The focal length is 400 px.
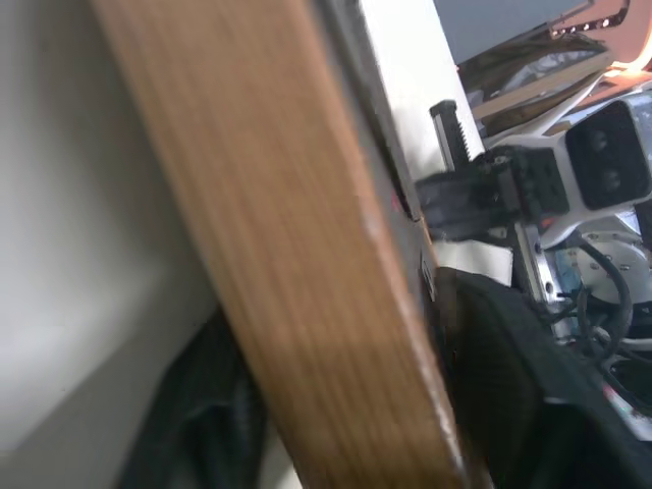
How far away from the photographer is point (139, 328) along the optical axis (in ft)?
0.231

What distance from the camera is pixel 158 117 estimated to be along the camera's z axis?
6.0 cm

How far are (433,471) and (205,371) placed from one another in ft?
0.128

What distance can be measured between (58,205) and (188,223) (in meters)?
0.023

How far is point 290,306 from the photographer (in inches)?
2.39

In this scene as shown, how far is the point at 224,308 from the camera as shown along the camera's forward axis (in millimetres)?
64

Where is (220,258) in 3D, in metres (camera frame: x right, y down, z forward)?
(-0.016, 0.002, 0.062)

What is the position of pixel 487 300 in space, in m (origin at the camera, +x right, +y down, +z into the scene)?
(0.030, 0.010, 0.075)

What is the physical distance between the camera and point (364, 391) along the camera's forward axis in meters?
0.061

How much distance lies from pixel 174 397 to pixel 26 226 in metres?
0.035

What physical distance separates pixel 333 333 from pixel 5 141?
0.189 feet

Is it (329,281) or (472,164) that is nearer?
(329,281)

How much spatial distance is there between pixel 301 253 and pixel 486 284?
0.138ft

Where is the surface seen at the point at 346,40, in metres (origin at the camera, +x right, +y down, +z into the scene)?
(0.004, -0.040, 0.077)

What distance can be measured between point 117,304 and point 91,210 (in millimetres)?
17

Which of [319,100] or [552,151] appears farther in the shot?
[552,151]

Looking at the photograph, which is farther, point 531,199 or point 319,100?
point 531,199

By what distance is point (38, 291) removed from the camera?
0.062 metres

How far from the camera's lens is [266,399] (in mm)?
65

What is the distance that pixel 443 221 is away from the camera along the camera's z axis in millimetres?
195

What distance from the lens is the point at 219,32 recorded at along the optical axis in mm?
57
